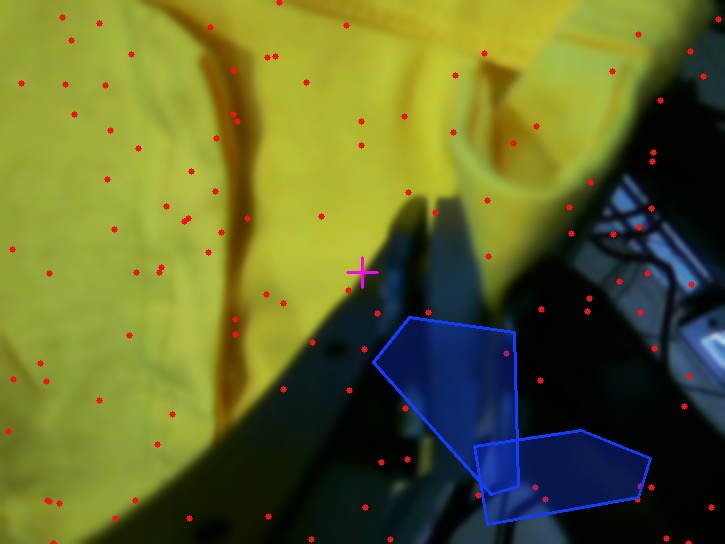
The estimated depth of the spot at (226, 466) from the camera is 6.8 centimeters.
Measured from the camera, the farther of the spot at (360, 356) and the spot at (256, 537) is the spot at (360, 356).
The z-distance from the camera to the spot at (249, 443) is 7.1 centimeters.
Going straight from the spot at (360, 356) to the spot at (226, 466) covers 2.1 centimeters.
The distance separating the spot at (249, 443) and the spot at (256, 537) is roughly 1.4 centimeters.
